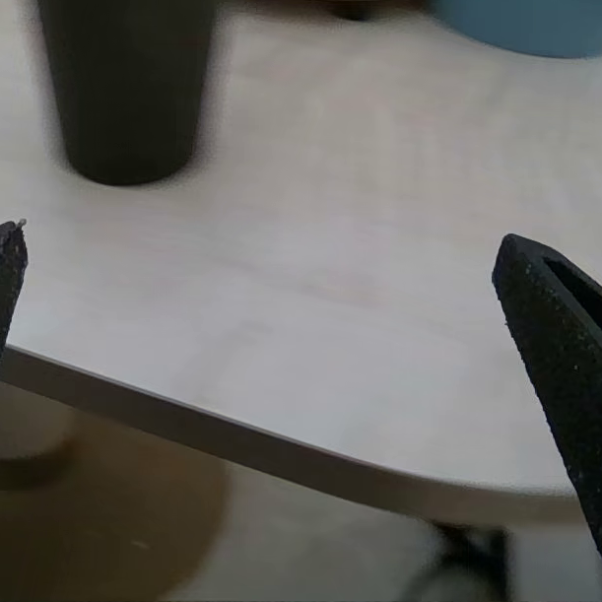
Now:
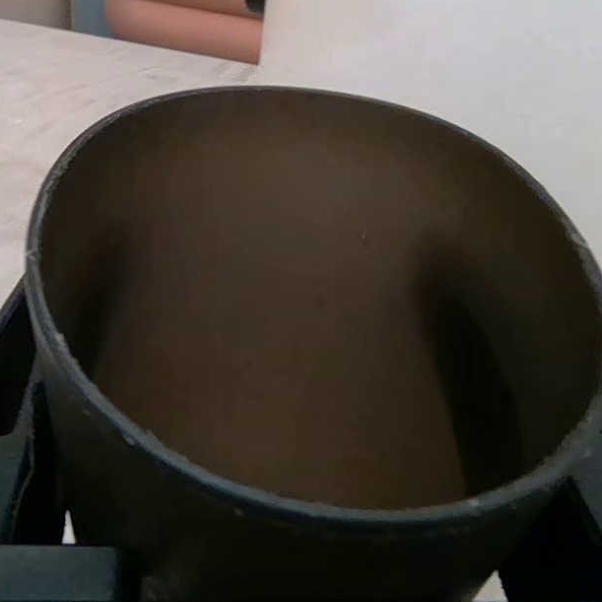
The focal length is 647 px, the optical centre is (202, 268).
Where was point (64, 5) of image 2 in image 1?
out of view
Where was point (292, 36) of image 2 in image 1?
out of view
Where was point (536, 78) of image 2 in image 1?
out of view
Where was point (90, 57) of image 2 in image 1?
out of view
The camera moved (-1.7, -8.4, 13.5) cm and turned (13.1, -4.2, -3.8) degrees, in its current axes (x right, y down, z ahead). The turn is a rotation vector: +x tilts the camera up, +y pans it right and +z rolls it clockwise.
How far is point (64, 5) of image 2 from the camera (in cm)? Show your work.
In image 1: out of view, so can't triangulate
Depth by eye: about 146.6 cm
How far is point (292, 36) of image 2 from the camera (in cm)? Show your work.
In image 1: out of view, so can't triangulate
Depth by eye: about 25.9 cm
